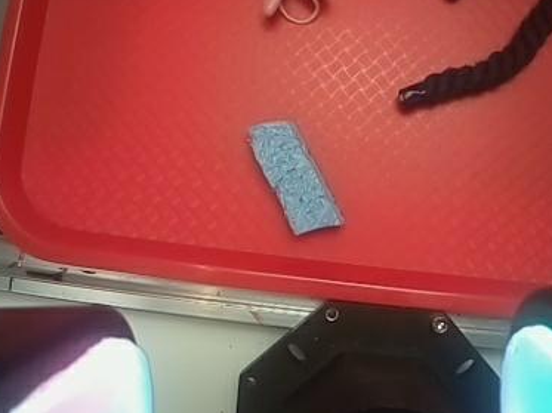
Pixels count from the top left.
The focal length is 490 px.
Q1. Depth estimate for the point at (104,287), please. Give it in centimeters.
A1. The point at (104,287) sits about 31 centimeters away.

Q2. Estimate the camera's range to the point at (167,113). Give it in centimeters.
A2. I'd estimate 30 centimeters.

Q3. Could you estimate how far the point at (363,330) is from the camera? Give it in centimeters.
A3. That's 28 centimeters.

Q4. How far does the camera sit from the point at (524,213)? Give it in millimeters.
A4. Around 280 millimeters.

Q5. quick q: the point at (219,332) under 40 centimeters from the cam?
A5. yep

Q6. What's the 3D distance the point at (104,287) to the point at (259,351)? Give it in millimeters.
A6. Around 103 millimeters, point to point.

